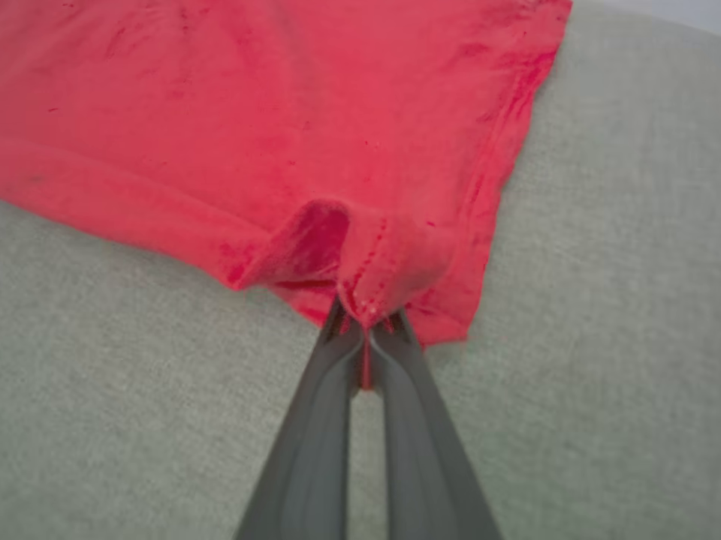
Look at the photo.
Straight-line distance, point 638,396 to point 688,509, in cm? Reply in plain English.

The 3D distance between point 638,396 and point 688,509 comes to 4.0 centimeters.

Compute the depth of point 355,53 in camera coordinates. Measure in cm. Reply in plain English.

Measured from the camera, point 355,53 is 21.3 centimeters away.

In this picture, how far from the camera is point 227,172, in cm? Reply in plain English.

From the lens, point 227,172 is about 17.9 centimeters away.

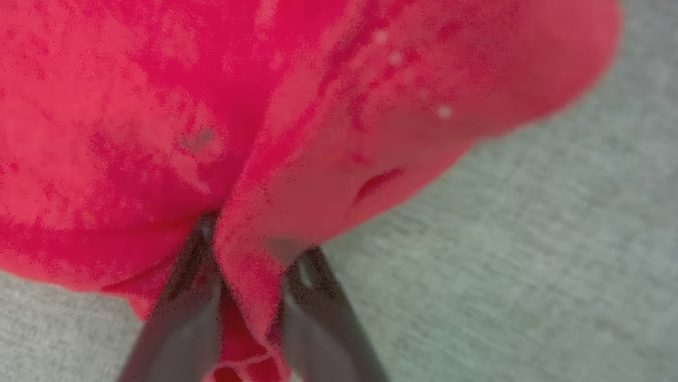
Straight-line distance, point 44,351 to point 422,320, in cm? Reply in plain English.

The 3D distance between point 44,351 and point 422,320 comes to 8.2 centimeters.

Compute the depth of point 170,253 in camera coordinates. Measure in cm. Reply in plain English.

Measured from the camera, point 170,253 is 9.1 centimeters away.

In this picture, how far from the camera is point 75,130, in cm? Reply in plain English.

From the lens, point 75,130 is about 8.2 centimeters away.

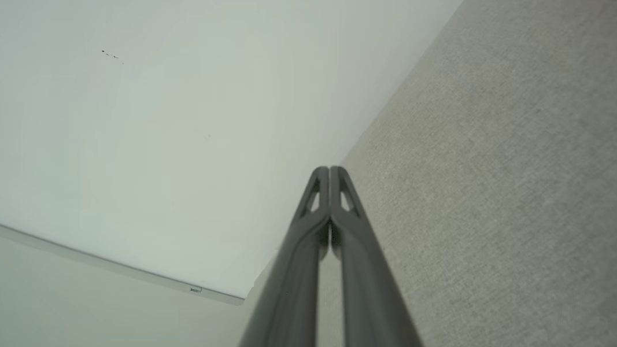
Straight-line distance, point 299,243 to point 196,329, in cm? Reply in plain English.

The 3D distance between point 299,243 and point 196,329 comes to 118.4 centimeters.

Compute the depth of point 437,242 in camera coordinates. Measure in cm. Reply in plain English.

Measured from the camera, point 437,242 is 21.4 centimeters away.

In this picture, how far from the camera is point 467,303, in cm? Reply in plain English.

From the lens, point 467,303 is about 17.6 centimeters away.

